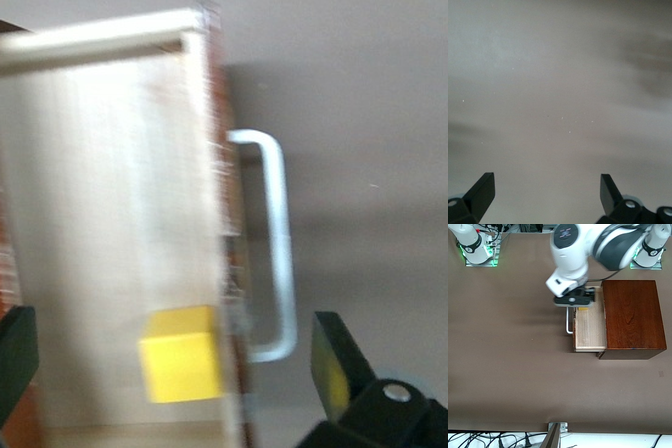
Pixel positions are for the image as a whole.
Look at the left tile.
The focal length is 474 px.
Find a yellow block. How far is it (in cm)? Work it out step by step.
Pixel: (181, 354)
Edges: (174, 309), (185, 401)
Span in the image = √((185 − 174)² + (401 − 309)²) = 93 px
True span ≈ 6.1 cm
Depth = focal length × true span / span in the image = 474 × 6.1 / 93 = 31.1 cm
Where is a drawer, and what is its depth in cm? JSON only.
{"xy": [97, 197], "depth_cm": 34.2}
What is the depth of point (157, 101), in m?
0.325
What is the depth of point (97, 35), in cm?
29.8
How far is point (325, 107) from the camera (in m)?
0.443
